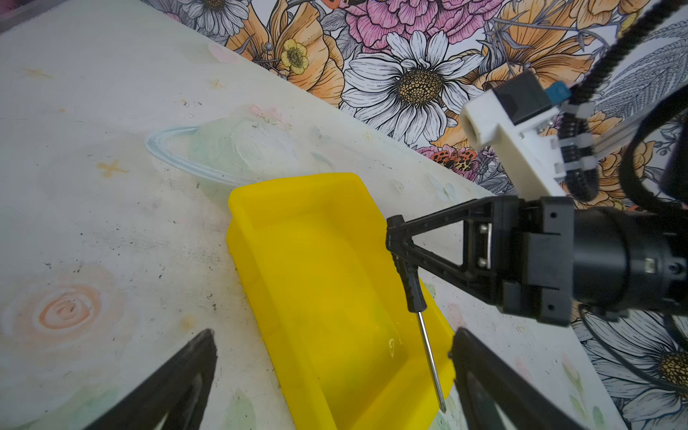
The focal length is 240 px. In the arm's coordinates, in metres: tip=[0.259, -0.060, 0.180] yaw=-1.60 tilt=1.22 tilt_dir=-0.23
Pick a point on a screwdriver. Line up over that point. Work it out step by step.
Screwdriver: pixel (412, 288)
Going straight down, the gripper lands at: (235, 393)
Offset right in the picture ≈ 0.090 m
Offset up in the picture ≈ 0.055 m
Picture right, in the arm's axes = (cos(yaw), sin(yaw)) = (cos(-1.60), sin(-1.60)) = (-0.029, -1.000)
Picture up, in the arm's axes = (-sin(yaw), cos(yaw)) = (1.000, -0.029)
Move = offset right · picture right + offset up · picture up = 0.090 · (-0.029, -1.000) + 0.055 · (1.000, -0.029) = (0.052, -0.092) m
Target = tip + move = (0.259, -0.060) + (0.052, -0.092) = (0.311, -0.152) m
Length of the move = √(0.052² + (-0.092)²) = 0.106 m
Lined up before the move (within 0.02 m)? 0.106 ≥ 0.02, so no
